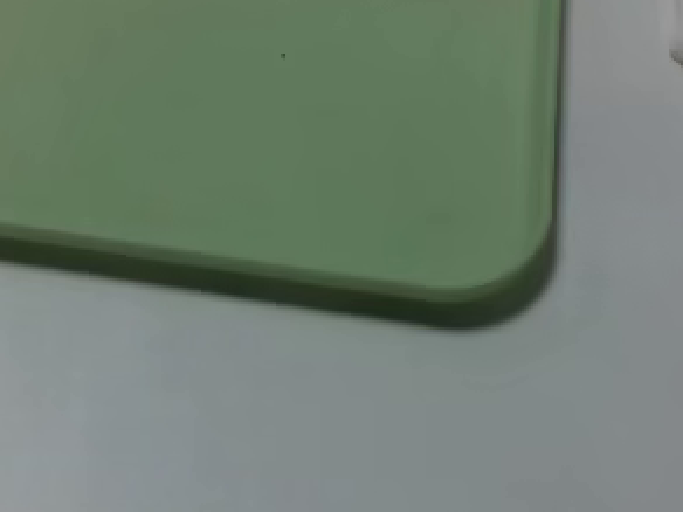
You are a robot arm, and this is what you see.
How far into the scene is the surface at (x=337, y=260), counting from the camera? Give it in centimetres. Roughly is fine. About 40 cm
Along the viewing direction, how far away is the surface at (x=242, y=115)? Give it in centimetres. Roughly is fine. About 42 cm
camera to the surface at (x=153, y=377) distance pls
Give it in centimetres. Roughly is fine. About 38 cm
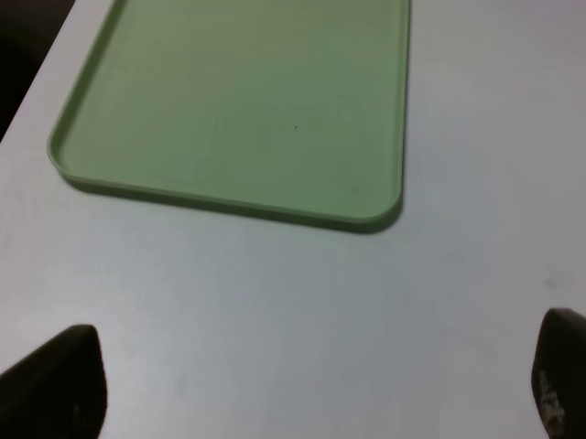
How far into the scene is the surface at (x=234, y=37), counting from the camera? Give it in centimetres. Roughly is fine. About 48 cm
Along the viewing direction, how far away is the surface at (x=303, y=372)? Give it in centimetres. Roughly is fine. About 34 cm
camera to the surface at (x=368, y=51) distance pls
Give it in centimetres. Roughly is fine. About 48 cm
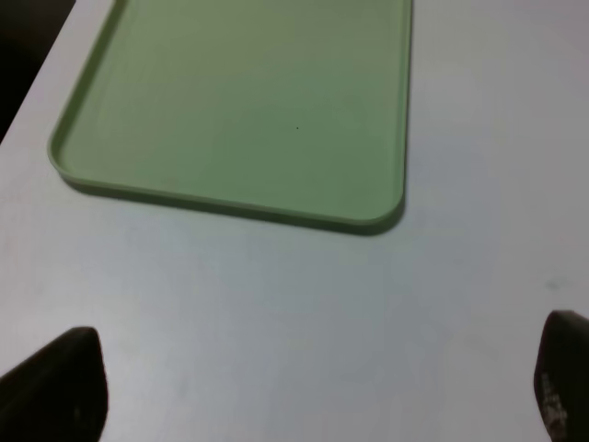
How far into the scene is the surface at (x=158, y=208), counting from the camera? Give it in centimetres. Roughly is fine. About 39 cm
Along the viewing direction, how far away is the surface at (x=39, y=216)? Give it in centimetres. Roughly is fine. About 38 cm
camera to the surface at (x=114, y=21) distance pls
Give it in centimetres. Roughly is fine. About 48 cm
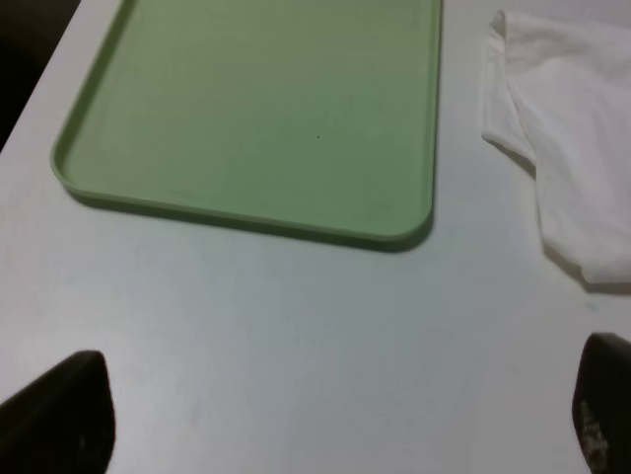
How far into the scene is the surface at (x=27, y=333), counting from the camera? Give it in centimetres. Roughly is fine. About 35 cm
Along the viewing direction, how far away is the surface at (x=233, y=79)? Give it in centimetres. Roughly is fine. About 46 cm
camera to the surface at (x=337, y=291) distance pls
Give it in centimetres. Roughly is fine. About 38 cm
